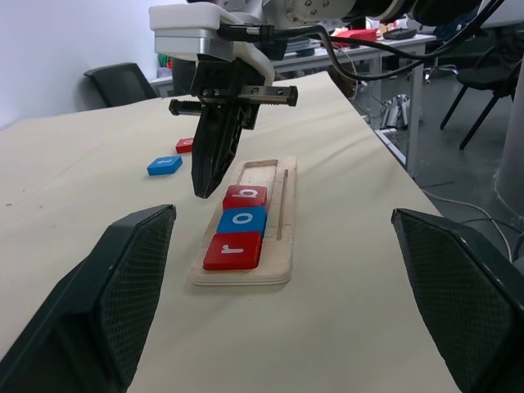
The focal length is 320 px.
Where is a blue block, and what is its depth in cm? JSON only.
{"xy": [244, 219], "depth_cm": 22.8}
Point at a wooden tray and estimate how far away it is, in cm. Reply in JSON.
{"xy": [275, 175], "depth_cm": 29.0}
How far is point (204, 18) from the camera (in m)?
0.16
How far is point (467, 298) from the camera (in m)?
0.07
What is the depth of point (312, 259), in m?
0.20
